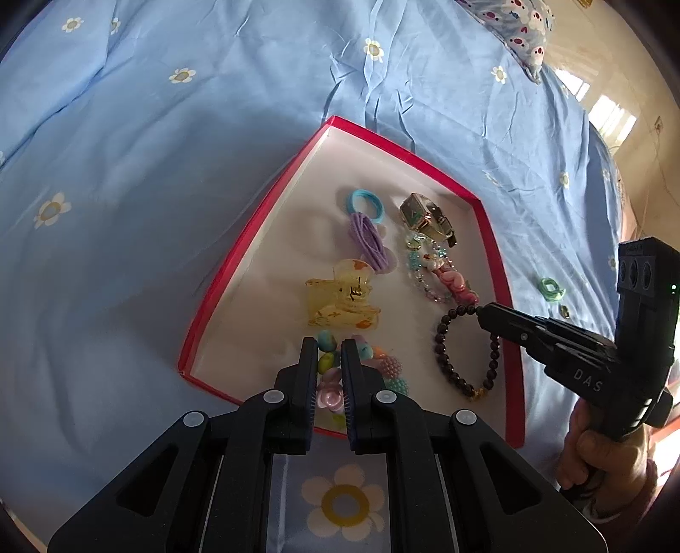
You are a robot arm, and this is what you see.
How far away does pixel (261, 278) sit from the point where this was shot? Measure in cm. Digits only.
14.7
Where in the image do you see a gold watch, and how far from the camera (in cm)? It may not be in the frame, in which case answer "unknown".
(427, 215), 21.3cm
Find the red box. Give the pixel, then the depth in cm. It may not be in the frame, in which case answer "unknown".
(251, 225), 13.0cm
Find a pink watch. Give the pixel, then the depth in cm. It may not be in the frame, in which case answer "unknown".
unknown
